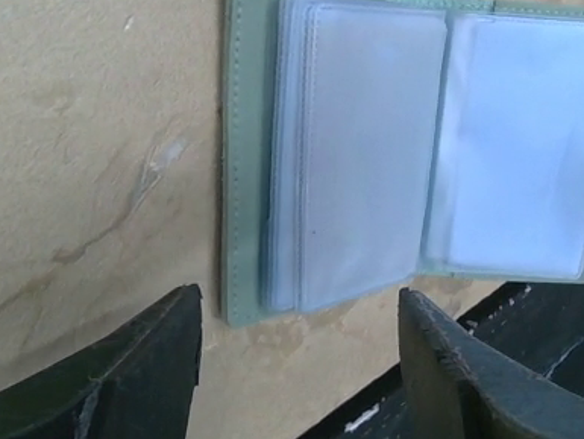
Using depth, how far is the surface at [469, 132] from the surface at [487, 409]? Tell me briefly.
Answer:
About 14.1 centimetres apart.
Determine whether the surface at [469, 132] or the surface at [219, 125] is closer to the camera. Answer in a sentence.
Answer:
The surface at [219, 125] is closer.
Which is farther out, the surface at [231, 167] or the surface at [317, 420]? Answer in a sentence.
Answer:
That's the surface at [317, 420].
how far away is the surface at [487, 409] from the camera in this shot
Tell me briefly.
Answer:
7.5 centimetres from the camera.
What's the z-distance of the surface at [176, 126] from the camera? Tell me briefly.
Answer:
Estimated at 15.9 centimetres.
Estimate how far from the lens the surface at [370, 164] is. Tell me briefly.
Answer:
About 18.6 centimetres.
